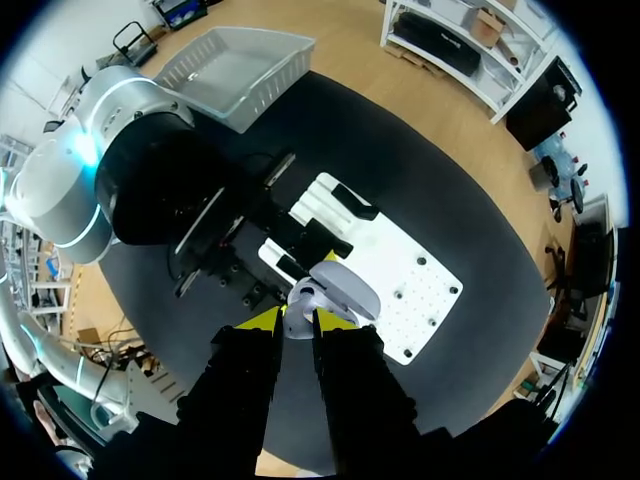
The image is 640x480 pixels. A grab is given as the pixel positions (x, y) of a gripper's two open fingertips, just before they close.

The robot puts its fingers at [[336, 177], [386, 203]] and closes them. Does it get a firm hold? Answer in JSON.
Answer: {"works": false, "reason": "slips"}

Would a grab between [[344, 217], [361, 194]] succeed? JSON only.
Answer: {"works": true}

